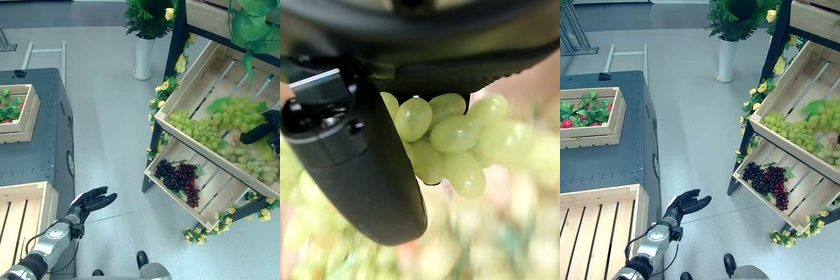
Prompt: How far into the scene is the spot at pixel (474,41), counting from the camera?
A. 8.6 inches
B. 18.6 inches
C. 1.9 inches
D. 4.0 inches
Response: C. 1.9 inches

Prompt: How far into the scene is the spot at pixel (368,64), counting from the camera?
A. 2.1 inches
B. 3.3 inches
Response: A. 2.1 inches

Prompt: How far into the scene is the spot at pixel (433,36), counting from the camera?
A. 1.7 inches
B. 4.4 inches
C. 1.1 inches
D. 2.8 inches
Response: A. 1.7 inches

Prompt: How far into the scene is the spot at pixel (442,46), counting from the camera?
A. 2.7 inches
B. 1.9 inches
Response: B. 1.9 inches

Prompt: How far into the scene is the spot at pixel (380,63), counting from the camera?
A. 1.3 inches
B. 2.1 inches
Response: B. 2.1 inches

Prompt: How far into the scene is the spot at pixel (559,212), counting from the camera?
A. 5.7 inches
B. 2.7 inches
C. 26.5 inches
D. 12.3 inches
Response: A. 5.7 inches

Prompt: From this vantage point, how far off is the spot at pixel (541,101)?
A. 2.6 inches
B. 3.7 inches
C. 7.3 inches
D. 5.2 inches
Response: C. 7.3 inches

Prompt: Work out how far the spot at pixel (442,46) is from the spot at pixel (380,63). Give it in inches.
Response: 0.7 inches

